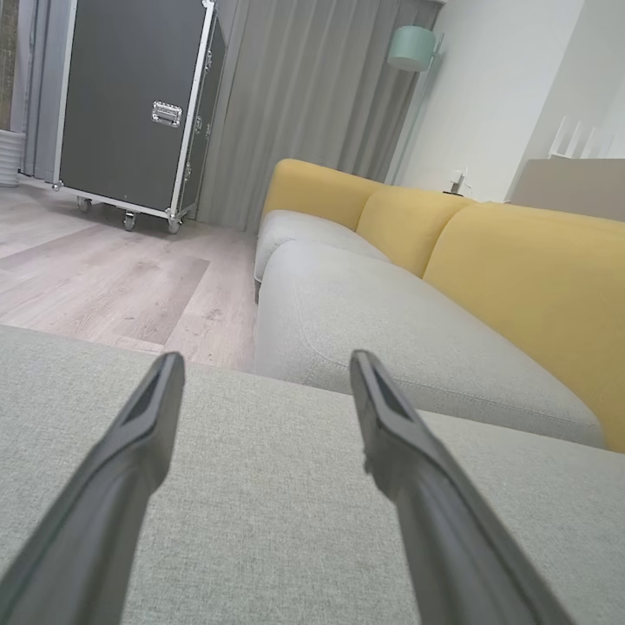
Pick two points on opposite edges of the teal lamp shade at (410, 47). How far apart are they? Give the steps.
Real span ≈ 29.9 cm
Edge pixels: (390, 43), (434, 53)
Apparent span = √((434 - 390)² + (53 - 43)²) = 45 px
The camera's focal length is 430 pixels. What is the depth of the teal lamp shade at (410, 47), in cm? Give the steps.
Depth = focal length × real span / apparent span = 430 × 29.9 / 45 = 285.7 cm
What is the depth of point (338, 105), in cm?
335.7
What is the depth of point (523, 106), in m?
1.79
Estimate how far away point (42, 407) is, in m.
0.30
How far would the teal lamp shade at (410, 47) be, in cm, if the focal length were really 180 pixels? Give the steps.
Depth = focal length × real span / apparent span = 180 × 29.9 / 45 = 119.6 cm
